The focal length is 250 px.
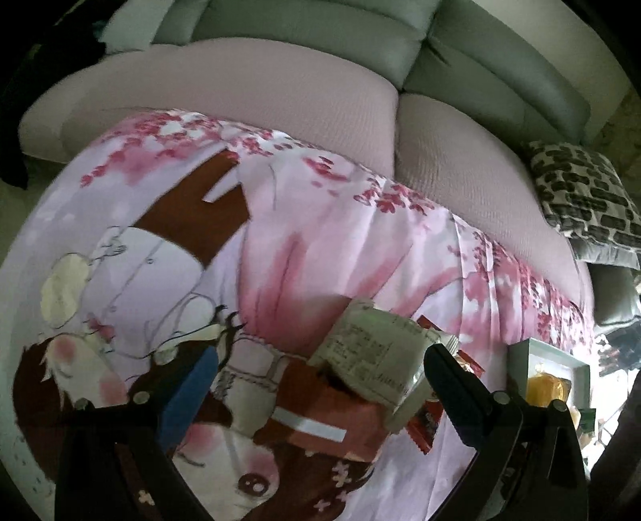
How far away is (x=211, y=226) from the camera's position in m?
0.170

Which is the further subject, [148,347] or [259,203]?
[259,203]

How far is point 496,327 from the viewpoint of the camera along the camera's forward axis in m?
0.209

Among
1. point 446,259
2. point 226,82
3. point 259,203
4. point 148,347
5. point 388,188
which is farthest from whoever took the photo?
point 226,82

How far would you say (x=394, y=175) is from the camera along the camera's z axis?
13.39 inches

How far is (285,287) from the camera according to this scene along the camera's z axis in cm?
17.0

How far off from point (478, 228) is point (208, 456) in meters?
0.394

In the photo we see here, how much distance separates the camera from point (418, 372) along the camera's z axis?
11.5cm

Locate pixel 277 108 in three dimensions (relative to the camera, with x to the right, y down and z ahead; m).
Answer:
(-0.062, -0.246, 0.296)

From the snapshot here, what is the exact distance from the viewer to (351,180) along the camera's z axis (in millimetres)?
235

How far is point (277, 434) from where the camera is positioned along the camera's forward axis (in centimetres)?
11.8

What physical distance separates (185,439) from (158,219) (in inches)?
6.30

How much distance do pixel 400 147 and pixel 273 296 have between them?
0.367m

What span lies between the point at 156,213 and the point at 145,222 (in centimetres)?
1.2

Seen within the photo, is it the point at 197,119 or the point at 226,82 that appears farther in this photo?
the point at 226,82

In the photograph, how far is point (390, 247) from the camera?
0.689 ft

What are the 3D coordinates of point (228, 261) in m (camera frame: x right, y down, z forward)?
(-0.063, -0.010, 0.163)

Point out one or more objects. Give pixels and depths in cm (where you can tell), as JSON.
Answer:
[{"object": "pale printed snack packet", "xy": [369, 353], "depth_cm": 13.2}, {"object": "box", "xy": [561, 356]}, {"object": "red packet", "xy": [424, 425], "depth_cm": 12.0}, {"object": "pink cartoon cloth", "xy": [304, 224], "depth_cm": 19.4}]
